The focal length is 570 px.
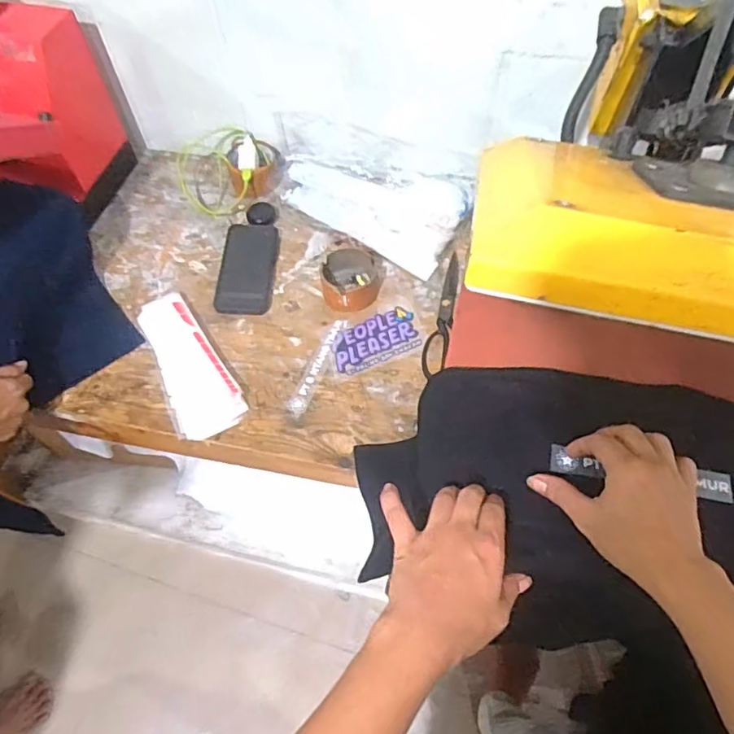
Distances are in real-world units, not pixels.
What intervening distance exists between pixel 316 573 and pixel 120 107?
3.462 feet

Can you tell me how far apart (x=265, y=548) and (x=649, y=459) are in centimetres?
106.6

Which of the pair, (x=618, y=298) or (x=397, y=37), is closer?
(x=618, y=298)

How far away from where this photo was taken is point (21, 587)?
1344 millimetres

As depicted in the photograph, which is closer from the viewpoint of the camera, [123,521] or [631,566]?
[631,566]

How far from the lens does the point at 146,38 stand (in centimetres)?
87.5

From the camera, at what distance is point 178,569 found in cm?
137.4

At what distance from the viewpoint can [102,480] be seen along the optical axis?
4.542 feet

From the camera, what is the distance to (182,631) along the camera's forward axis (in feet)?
4.253

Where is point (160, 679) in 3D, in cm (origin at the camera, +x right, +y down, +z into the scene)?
(-45.1, 68.3, 123.9)

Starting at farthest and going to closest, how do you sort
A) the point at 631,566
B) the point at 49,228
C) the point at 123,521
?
the point at 123,521 > the point at 49,228 > the point at 631,566

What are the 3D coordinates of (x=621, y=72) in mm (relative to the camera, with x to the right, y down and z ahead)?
(296, -343, 658)

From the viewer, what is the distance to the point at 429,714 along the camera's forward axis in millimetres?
1177

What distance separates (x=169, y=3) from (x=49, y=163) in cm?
29.6

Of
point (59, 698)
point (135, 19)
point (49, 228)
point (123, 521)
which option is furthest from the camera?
point (123, 521)

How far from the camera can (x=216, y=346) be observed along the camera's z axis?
0.805 meters

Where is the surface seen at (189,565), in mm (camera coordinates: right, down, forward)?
(-431, 482, 1373)

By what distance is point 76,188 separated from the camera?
0.874 meters

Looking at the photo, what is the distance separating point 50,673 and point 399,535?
1235 millimetres

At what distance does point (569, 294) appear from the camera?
34.2 centimetres

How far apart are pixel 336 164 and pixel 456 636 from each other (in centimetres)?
79.5

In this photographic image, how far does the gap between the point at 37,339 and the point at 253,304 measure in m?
0.291

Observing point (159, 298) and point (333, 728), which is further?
point (159, 298)
